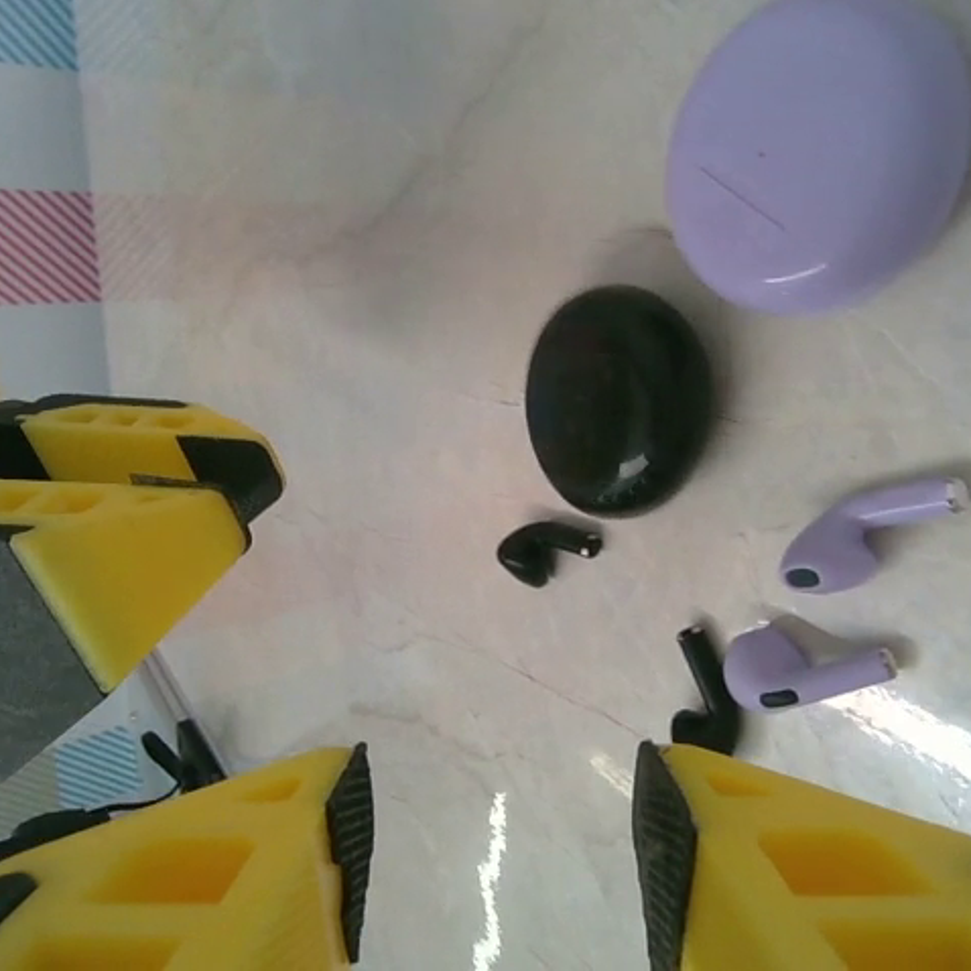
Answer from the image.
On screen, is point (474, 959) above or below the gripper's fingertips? below
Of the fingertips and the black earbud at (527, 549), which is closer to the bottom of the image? the fingertips
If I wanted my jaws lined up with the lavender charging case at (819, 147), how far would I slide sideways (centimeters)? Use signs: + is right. 4.7
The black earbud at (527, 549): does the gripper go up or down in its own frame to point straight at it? down
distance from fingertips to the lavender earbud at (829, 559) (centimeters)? 7.4
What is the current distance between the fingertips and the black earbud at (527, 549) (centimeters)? 12.0
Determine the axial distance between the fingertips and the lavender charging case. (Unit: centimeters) 5.9
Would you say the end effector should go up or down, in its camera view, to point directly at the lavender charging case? up
